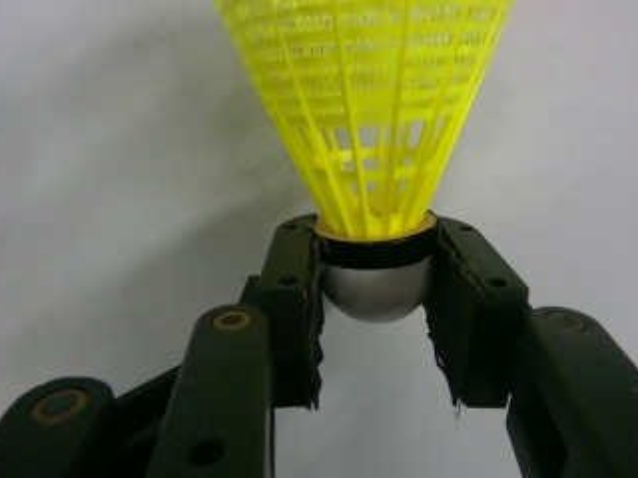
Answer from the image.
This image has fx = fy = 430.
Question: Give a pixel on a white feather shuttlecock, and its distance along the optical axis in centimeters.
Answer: This image doesn't seem to have a white feather shuttlecock in it.

Question: Locate a yellow plastic shuttlecock with one point.
Answer: (369,110)

Question: Please report the distance between the lens and the spot at pixel (212,58). Roughly is fine. Tell me briefly.
Answer: It's 12cm away.

